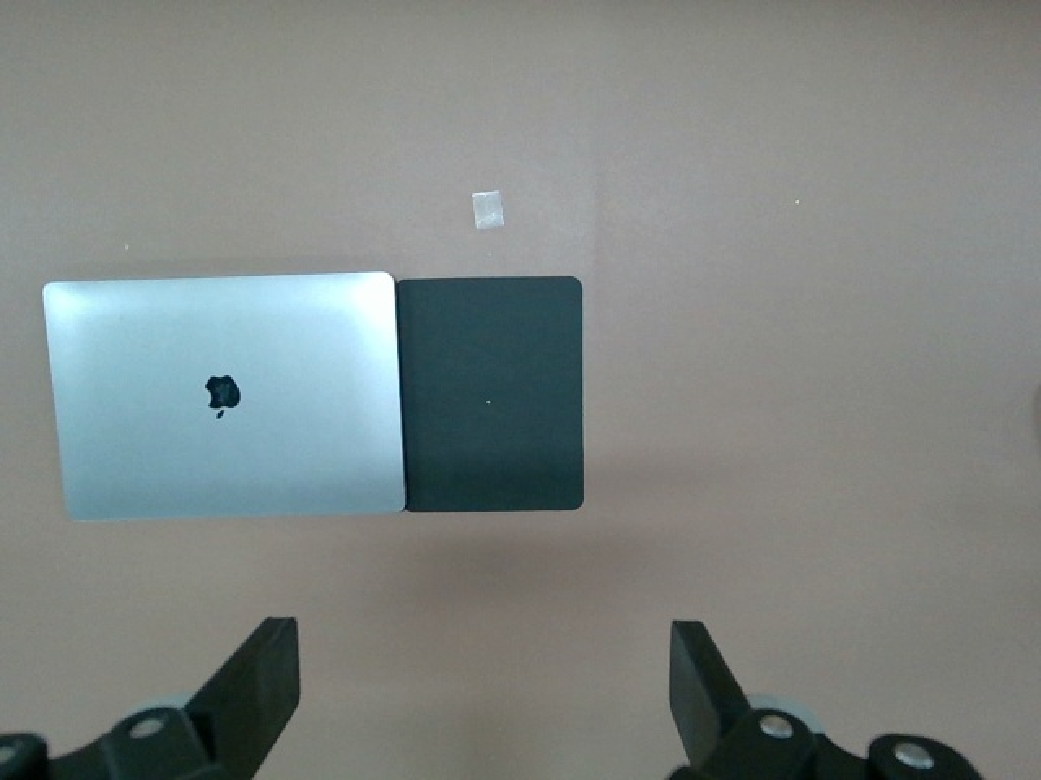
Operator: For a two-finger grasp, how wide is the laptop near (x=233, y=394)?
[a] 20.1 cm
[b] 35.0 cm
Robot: [a]
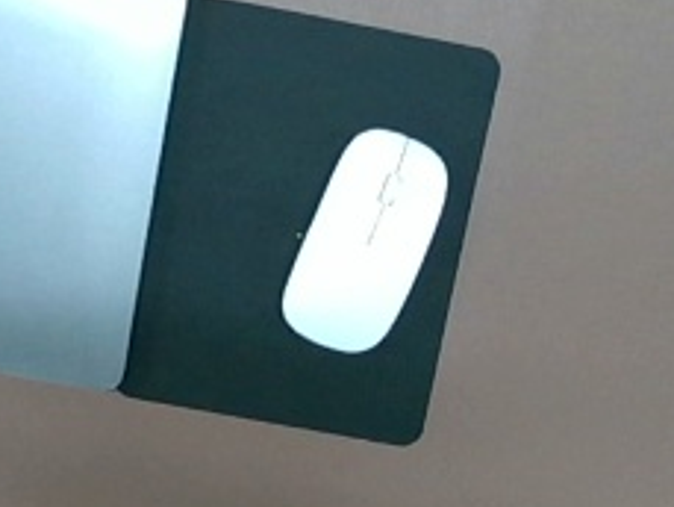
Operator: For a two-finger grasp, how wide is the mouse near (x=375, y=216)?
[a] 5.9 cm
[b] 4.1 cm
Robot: [a]
